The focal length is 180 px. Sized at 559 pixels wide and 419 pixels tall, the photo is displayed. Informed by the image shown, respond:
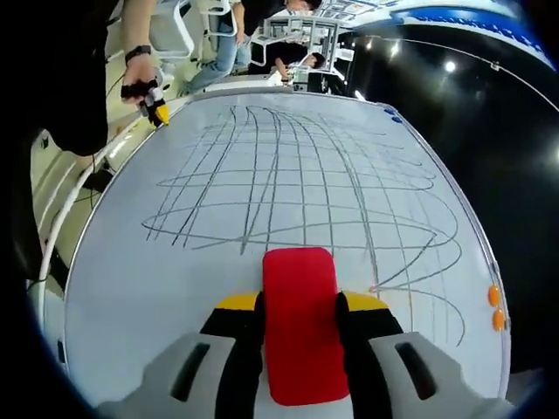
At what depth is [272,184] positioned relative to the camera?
0.640 ft

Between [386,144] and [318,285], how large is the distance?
26.2cm

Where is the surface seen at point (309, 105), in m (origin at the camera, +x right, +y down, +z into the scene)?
(0.030, -0.241, 0.363)

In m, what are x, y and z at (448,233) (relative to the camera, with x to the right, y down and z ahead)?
(0.181, 0.025, 0.164)

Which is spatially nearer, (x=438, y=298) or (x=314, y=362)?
(x=314, y=362)

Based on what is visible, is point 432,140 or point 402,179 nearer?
point 402,179

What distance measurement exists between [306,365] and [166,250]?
5.94 inches

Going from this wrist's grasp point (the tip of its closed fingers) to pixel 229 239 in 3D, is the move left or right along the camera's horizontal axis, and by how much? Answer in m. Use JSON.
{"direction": "left", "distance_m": 0.069}

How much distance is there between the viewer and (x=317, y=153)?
0.776ft

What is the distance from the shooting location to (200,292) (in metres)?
0.121

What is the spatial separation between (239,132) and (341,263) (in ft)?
0.816

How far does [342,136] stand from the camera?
0.891ft

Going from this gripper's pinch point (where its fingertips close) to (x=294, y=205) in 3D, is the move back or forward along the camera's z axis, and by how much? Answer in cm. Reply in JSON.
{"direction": "forward", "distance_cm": 5.1}

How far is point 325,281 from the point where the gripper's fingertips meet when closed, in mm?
12

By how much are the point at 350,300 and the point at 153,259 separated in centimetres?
17.0

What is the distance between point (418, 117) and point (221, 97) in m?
2.569

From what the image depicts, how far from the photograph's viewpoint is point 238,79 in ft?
5.248

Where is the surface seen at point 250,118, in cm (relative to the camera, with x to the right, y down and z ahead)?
(-8.6, -17.7, 30.6)

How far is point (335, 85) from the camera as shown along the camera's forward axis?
12.869 ft

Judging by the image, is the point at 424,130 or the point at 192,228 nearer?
the point at 192,228

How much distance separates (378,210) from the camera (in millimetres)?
179

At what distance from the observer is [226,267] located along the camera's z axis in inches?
5.36

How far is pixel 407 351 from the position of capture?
48mm

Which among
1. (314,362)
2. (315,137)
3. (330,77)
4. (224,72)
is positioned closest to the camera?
(314,362)

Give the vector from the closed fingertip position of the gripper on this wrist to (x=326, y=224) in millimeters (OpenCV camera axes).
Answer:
(16, -45, 38)

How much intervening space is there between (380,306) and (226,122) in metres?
0.351

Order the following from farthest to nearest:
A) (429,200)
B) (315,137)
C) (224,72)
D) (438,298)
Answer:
(224,72) → (315,137) → (429,200) → (438,298)
